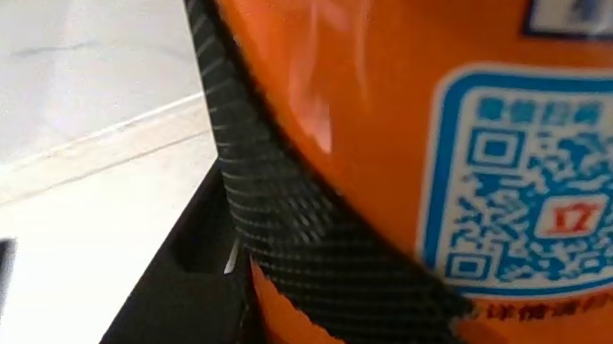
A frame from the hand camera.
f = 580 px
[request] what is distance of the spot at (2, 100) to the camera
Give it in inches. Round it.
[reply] The z-distance from the camera to the spot at (2, 100) is 24 inches.
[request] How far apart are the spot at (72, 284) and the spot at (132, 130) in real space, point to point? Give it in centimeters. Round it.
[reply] The real-world distance between the spot at (72, 284) and the spot at (132, 130) is approximately 17 centimeters.
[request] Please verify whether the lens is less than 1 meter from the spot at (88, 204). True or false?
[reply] True.
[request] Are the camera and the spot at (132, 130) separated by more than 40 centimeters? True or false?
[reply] True.
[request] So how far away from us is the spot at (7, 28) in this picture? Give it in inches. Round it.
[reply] From the viewpoint of this photo, the spot at (7, 28) is 20 inches away.
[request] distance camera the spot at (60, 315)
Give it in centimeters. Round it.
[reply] Seen from the camera, the spot at (60, 315) lies at a depth of 62 centimeters.
